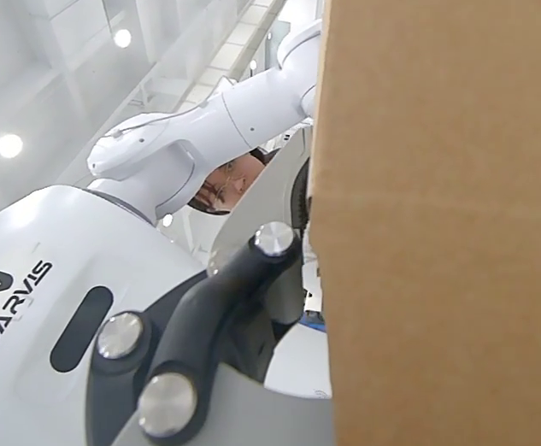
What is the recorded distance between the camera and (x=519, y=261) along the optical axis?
60mm

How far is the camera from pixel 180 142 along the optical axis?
551 mm

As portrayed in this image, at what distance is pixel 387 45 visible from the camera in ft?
0.244

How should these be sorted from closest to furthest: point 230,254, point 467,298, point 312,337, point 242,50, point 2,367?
point 467,298
point 230,254
point 2,367
point 312,337
point 242,50

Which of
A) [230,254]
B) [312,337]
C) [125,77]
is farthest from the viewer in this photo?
[125,77]

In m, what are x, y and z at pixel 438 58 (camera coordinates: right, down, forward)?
(0.032, -0.032, 0.072)

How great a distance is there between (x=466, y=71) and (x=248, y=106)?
0.474 metres

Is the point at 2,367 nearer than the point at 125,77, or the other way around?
the point at 2,367

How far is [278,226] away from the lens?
90 mm

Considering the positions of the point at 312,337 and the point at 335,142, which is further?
the point at 312,337

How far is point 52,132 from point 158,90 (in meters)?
1.440

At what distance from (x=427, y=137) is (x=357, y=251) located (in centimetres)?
2.3

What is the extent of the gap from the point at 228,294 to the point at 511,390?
49mm

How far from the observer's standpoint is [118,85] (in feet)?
15.278

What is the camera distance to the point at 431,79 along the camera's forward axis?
7.0 cm

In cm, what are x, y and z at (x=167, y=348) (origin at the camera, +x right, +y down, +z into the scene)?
(-1.6, 1.9, 7.5)

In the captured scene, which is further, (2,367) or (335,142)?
(2,367)

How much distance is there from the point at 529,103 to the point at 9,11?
4.475 meters

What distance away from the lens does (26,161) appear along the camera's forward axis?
4.073m

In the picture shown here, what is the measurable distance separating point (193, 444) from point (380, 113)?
0.188 feet

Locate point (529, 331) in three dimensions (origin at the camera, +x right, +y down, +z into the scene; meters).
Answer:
(0.037, 0.016, 0.058)

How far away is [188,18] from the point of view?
17.113ft

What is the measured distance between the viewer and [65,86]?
407.0cm
